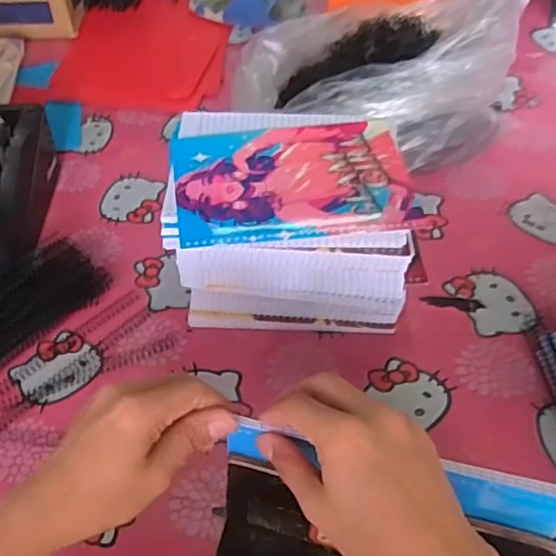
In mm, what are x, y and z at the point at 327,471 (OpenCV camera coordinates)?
(24, 100, 314)

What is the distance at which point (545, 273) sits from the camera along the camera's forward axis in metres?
0.68

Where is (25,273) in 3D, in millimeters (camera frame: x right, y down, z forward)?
(-268, -4, 621)

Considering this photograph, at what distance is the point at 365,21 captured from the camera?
2.654 ft

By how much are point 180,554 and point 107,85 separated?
26.98 inches

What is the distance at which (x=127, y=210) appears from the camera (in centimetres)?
73.0

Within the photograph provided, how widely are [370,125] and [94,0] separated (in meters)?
0.67

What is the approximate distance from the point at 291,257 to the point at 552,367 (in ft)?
0.82

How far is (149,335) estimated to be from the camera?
23.64 inches

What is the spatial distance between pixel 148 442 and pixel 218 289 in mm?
262

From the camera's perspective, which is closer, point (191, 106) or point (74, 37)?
point (191, 106)

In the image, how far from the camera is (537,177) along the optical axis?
0.81 m

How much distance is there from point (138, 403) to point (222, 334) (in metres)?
0.28

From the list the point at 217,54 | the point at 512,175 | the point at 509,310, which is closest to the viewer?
the point at 509,310

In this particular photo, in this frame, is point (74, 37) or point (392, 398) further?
point (74, 37)

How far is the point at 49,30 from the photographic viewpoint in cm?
97.9

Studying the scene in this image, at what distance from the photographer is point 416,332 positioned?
24.46 inches

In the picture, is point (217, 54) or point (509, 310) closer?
point (509, 310)

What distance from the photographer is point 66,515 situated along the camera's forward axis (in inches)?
12.16

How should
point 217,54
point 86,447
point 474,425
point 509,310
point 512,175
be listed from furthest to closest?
1. point 217,54
2. point 512,175
3. point 509,310
4. point 474,425
5. point 86,447

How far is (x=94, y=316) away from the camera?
2.005 feet

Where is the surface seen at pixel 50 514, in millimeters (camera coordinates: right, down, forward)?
(-124, 129, 308)

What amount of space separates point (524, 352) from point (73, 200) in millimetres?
519
